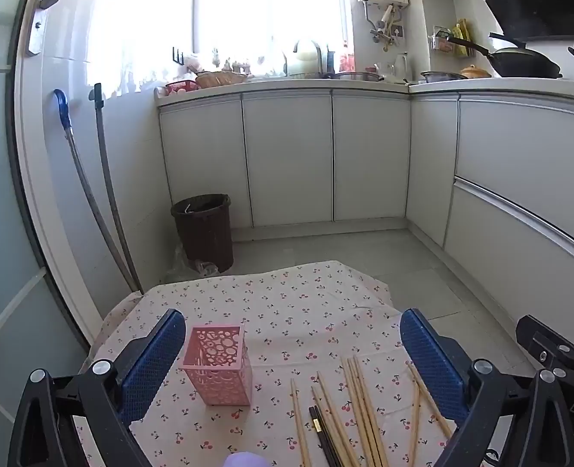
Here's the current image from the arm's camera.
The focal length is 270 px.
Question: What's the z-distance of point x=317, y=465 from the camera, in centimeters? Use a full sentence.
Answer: Point x=317, y=465 appears at a camera distance of 22.5 cm.

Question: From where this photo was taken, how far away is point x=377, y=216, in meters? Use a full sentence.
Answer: Seen from the camera, point x=377, y=216 lies at a depth of 1.352 m.

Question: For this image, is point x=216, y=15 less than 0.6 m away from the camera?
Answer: Nope

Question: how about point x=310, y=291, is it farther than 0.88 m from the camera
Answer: Nope

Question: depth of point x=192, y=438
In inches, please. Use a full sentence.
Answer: The distance between the lens and point x=192, y=438 is 10.2 in.

